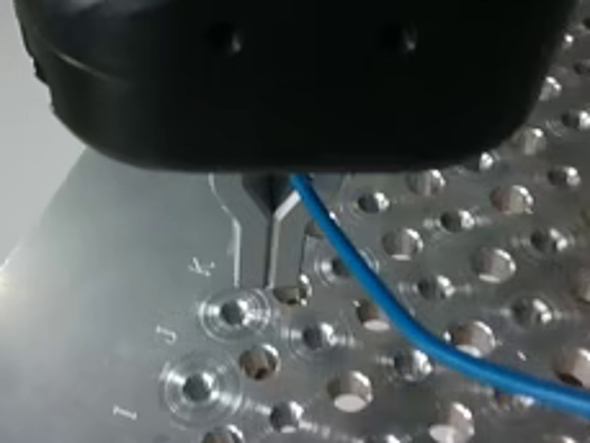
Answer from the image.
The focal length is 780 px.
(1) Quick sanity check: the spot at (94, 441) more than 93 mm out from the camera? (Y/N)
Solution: Y
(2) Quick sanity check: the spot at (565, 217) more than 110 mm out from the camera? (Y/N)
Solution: Y
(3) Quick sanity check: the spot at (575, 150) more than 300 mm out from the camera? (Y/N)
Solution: N
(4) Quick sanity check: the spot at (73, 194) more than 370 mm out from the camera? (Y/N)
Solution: N
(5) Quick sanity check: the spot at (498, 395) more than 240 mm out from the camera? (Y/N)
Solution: N
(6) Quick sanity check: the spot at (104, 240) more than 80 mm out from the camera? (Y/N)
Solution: Y
